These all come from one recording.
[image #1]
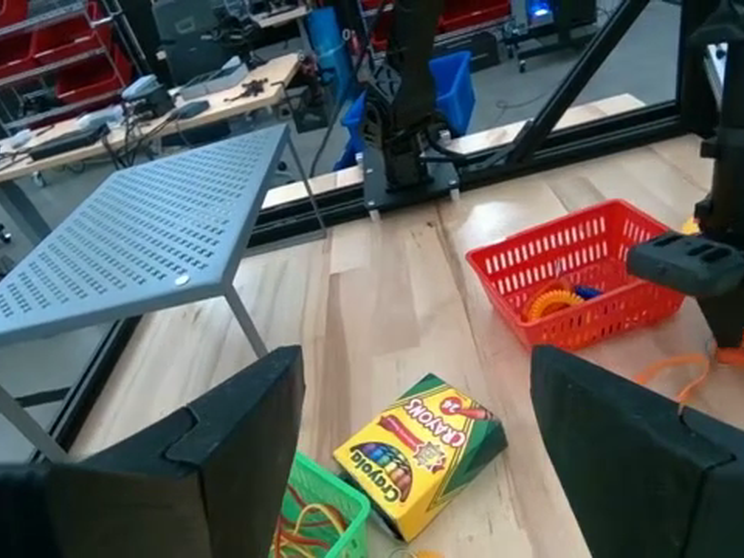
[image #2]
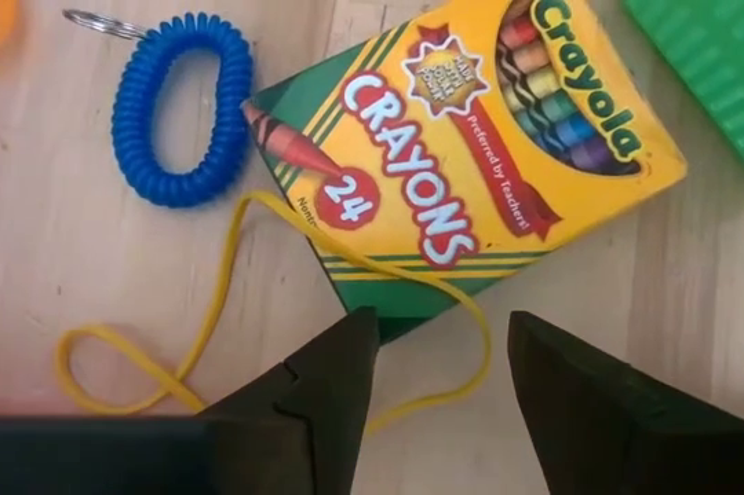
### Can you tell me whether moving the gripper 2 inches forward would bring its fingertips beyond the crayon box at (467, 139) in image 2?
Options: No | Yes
Yes

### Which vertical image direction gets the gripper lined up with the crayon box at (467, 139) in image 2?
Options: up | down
up

